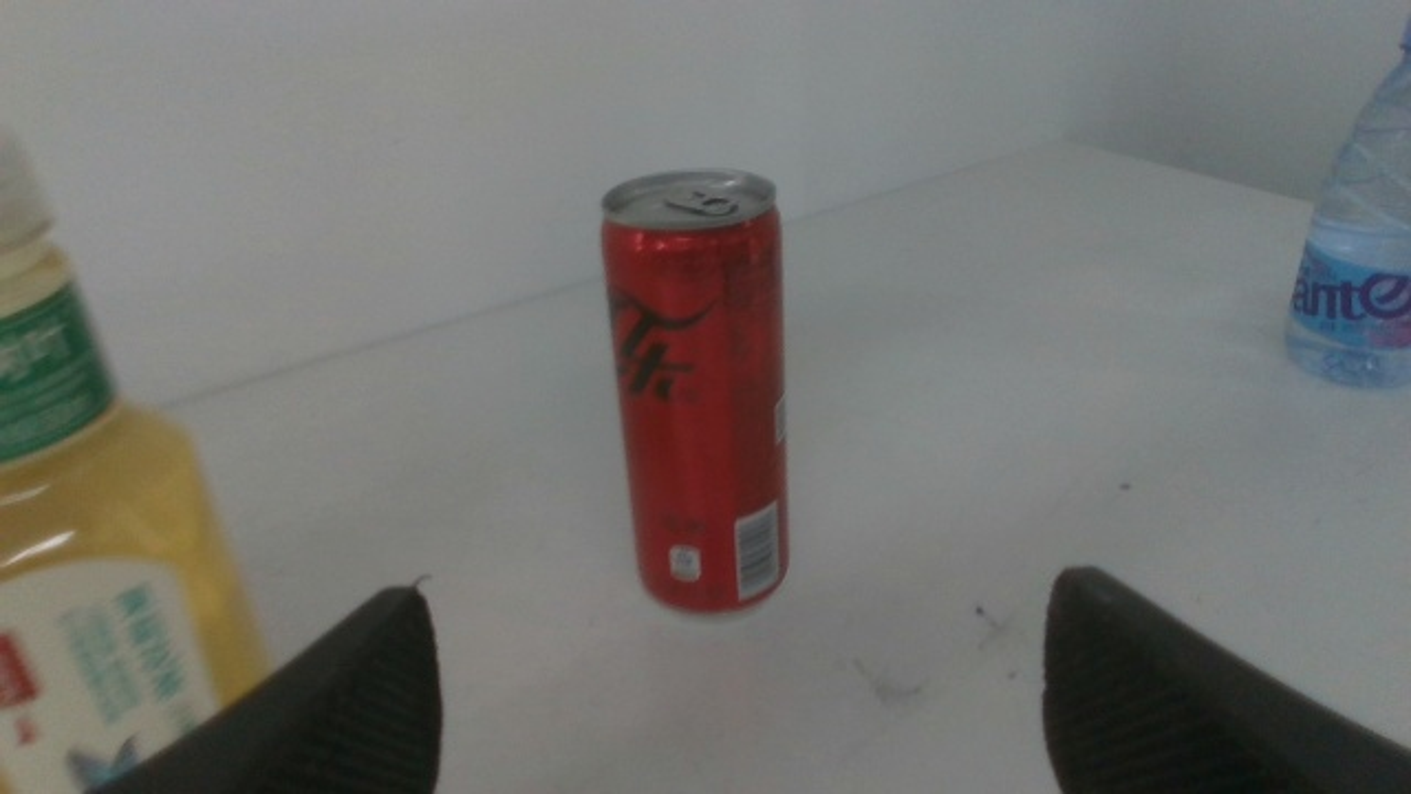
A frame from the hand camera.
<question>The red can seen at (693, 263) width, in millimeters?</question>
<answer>53mm</answer>
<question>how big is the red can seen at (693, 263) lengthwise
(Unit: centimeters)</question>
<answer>15.4cm</answer>
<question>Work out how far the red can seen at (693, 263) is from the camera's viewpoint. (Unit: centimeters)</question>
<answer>28.9cm</answer>
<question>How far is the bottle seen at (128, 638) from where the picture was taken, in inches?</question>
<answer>8.4in</answer>
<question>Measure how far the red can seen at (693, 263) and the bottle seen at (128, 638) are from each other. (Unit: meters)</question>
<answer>0.167m</answer>
